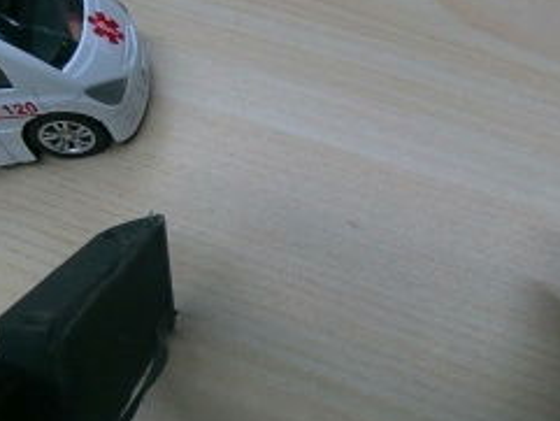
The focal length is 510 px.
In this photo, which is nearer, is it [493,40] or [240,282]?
[240,282]

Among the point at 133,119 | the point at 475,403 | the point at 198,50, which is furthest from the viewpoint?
the point at 198,50

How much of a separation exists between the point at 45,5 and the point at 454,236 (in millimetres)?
99

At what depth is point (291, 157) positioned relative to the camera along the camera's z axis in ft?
0.397

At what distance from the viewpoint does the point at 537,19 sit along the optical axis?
13.6cm

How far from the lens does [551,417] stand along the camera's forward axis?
0.088m

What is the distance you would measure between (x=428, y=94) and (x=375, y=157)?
2.4 cm

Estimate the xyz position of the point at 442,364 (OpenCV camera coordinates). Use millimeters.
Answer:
(31, 30, 95)

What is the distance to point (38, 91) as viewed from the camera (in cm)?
10.8

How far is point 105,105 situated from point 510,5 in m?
0.114

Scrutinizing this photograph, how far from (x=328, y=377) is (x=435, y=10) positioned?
0.107 meters

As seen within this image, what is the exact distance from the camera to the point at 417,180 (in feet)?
0.377

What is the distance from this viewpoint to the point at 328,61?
135 mm

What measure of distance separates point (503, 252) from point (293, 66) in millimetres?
72

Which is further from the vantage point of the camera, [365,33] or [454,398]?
[365,33]

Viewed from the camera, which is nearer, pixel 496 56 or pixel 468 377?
pixel 468 377

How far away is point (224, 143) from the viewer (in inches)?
4.92

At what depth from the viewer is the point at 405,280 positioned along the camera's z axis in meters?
0.103

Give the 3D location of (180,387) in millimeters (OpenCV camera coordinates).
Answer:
(-19, 33, 98)

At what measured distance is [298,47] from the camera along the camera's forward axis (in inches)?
5.45

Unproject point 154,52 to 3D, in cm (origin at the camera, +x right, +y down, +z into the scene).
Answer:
(-3.4, -4.3, 14.2)

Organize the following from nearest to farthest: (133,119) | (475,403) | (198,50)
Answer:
(475,403)
(133,119)
(198,50)
